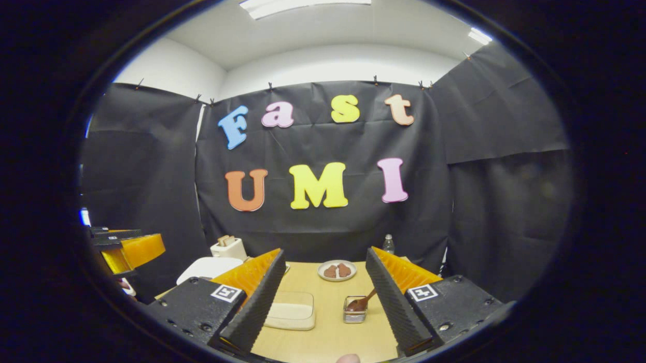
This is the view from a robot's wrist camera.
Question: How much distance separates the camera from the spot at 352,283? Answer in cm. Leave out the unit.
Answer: 61.4

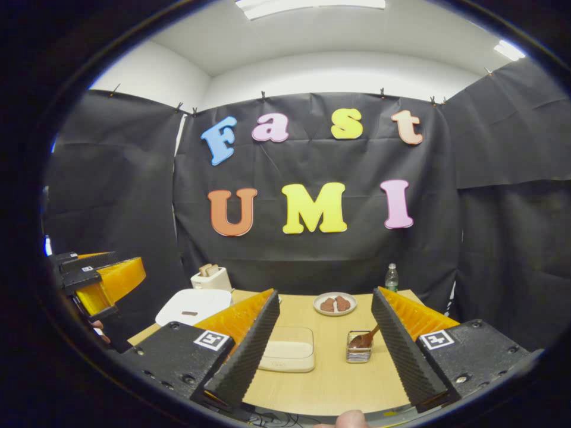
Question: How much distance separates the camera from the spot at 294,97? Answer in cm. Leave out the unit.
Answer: 112.2

